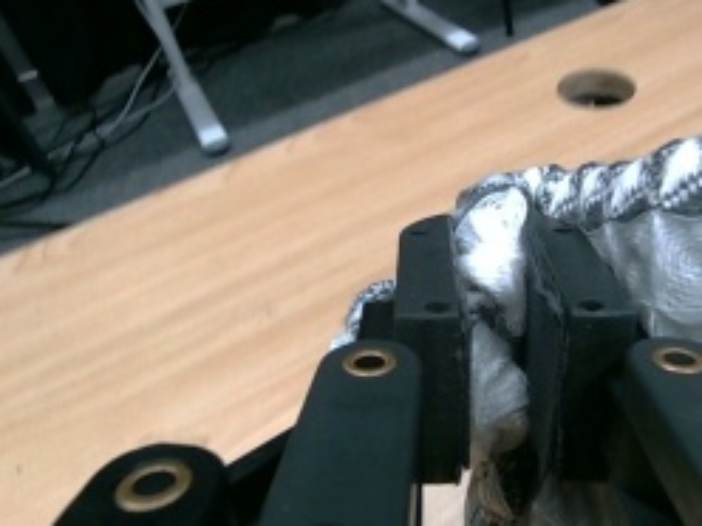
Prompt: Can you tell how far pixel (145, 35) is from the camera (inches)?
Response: ~76.2 inches

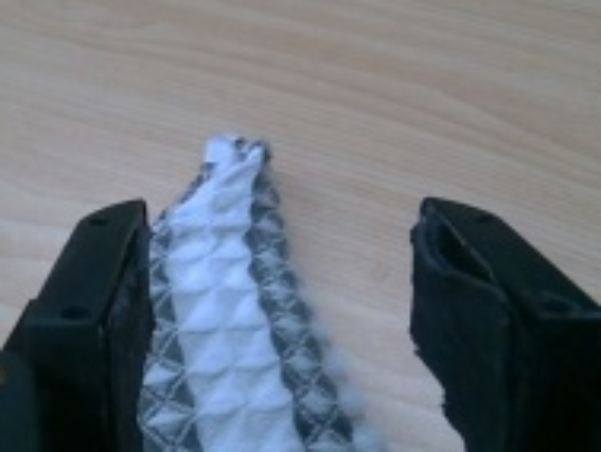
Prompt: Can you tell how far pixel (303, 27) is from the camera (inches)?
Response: ~11.2 inches

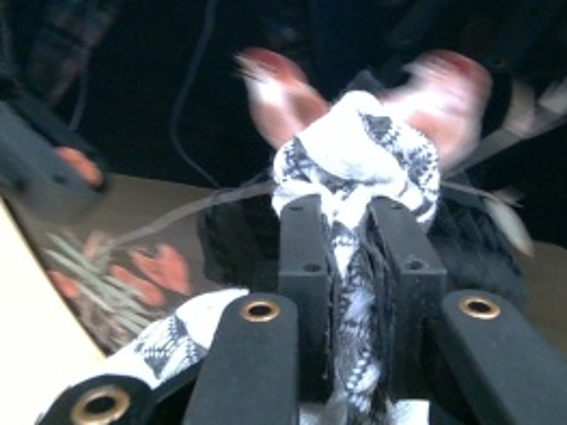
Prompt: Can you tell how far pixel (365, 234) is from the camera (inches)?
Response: ~3.7 inches

